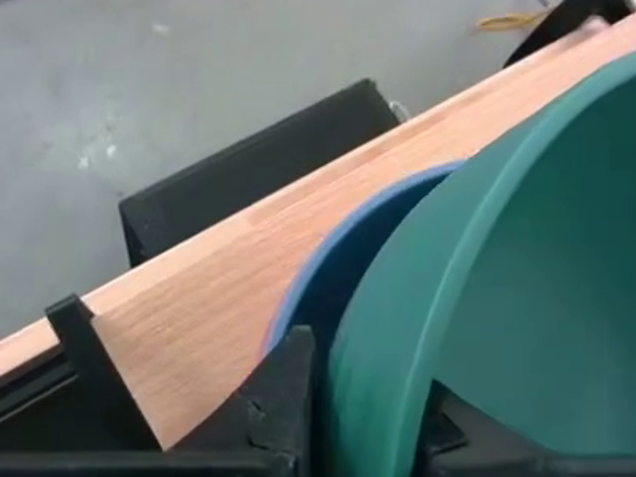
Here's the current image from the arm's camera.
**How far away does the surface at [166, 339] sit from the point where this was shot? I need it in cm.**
19.4 cm

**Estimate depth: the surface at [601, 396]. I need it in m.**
0.153 m

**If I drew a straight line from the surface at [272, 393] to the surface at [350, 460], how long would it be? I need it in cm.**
1.4 cm

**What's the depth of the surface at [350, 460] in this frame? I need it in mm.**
72 mm

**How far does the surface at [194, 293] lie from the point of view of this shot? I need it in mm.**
202 mm

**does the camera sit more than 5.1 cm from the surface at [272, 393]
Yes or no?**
yes

